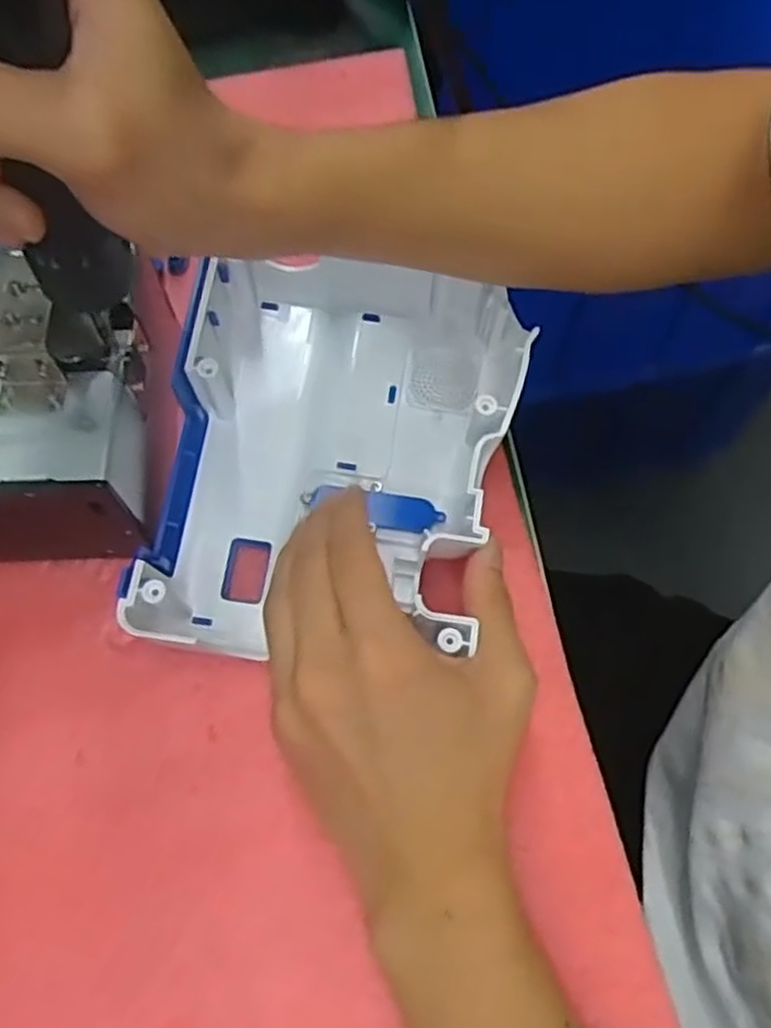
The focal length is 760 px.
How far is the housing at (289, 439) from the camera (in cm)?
32.2
